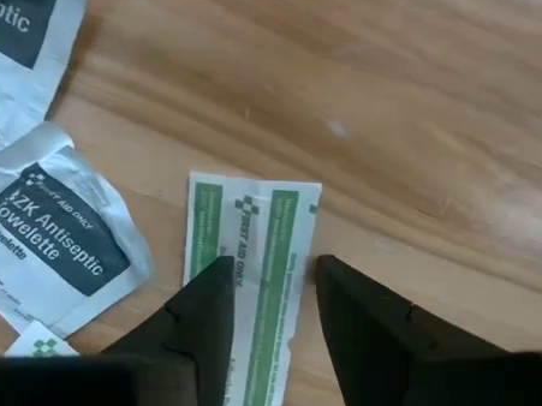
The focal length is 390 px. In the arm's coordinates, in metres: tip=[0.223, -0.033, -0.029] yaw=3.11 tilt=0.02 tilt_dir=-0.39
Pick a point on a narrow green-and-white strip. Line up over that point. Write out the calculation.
Narrow green-and-white strip: at (271, 251)
Where the gripper would land: (281, 271)
Error right in the picture ~ -0.003 m
Error up in the picture ~ 0.007 m
Picture right, in the arm's axes = (cos(yaw), sin(yaw)) = (cos(3.11), sin(3.11)) = (-1.000, 0.032)
Picture up, in the arm's axes = (-sin(yaw), cos(yaw)) = (-0.032, -1.000)
Move = error right * picture right + error up * picture up = -0.003 * (-1.000, 0.032) + 0.007 * (-0.032, -1.000) = (0.003, -0.007) m
New position = tip + move = (0.223, -0.033) + (0.003, -0.007) = (0.226, -0.040) m
Distance to move = sqrt(0.003**2 + (-0.007)**2) = 0.008 m
Lined up already (within 0.02 m)? 0.008 < 0.02, so yes
